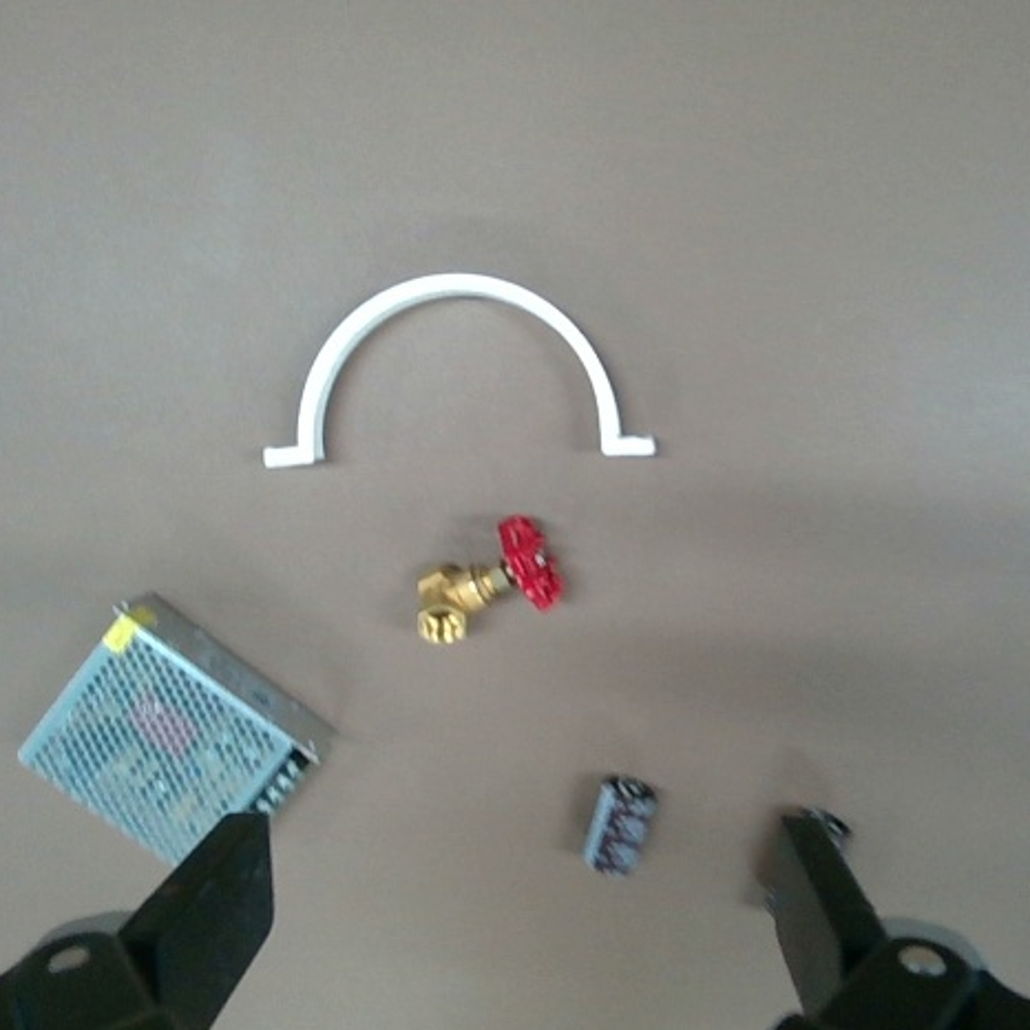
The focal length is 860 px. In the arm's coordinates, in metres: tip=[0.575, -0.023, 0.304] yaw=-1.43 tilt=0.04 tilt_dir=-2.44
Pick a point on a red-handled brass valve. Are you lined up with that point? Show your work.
Red-handled brass valve: pixel (454, 591)
Going straight down, the gripper lands at: (545, 598)
Error right in the picture: about -0.047 m
Error up in the picture: about 0.003 m
Picture right, in the arm's axes = (cos(yaw), sin(yaw)) = (cos(-1.43), sin(-1.43)) = (0.140, -0.990)
Picture up, in the arm's axes = (-sin(yaw), cos(yaw)) = (0.990, 0.140)
Move = error right * picture right + error up * picture up = -0.047 * (0.140, -0.990) + 0.003 * (0.990, 0.140) = (-0.004, 0.047) m
Goal = tip + move = (0.575, -0.023) + (-0.004, 0.047) = (0.571, 0.024) m
Distance to move = sqrt((-0.004)^2 + 0.047^2) = 0.047 m
Lined up (within 0.02 m)? 0.047 >= 0.02, so no
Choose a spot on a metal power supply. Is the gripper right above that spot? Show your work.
Metal power supply: pixel (169, 739)
Going straight down, the gripper lands at: (545, 598)
Error right in the picture: about -0.200 m
Error up in the picture: about -0.073 m
Picture right, in the arm's axes = (cos(yaw), sin(yaw)) = (cos(-1.43), sin(-1.43)) = (0.140, -0.990)
Picture up, in the arm's axes = (-sin(yaw), cos(yaw)) = (0.990, 0.140)
Move = error right * picture right + error up * picture up = -0.200 * (0.140, -0.990) + (-0.073) * (0.990, 0.140) = (-0.100, 0.188) m
Goal = tip + move = (0.575, -0.023) + (-0.100, 0.188) = (0.475, 0.165) m
Distance to move = sqrt((-0.100)^2 + 0.188^2) = 0.213 m
Lined up (within 0.02 m)? 0.213 >= 0.02, so no
